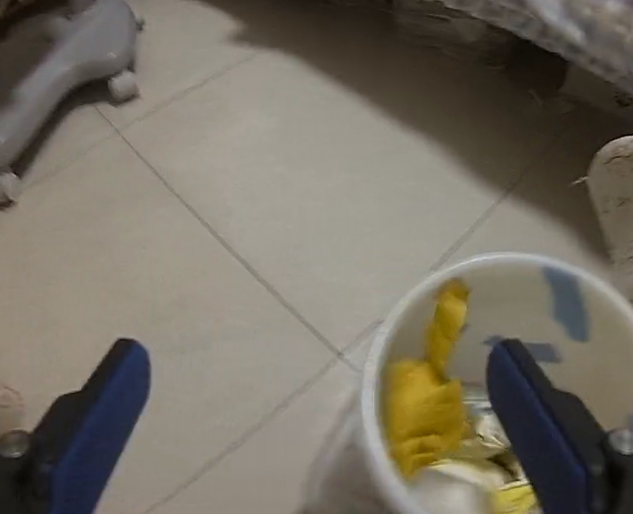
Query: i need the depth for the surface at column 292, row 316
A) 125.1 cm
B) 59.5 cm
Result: B
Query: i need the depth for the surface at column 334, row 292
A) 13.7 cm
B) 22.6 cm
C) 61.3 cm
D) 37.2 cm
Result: C
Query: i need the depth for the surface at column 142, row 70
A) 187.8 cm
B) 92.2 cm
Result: B
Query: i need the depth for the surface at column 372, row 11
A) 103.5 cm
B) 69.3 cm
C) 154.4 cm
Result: A
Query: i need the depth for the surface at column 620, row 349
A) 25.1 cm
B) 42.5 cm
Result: A
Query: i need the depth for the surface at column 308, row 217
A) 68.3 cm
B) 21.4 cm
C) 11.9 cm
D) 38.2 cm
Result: A
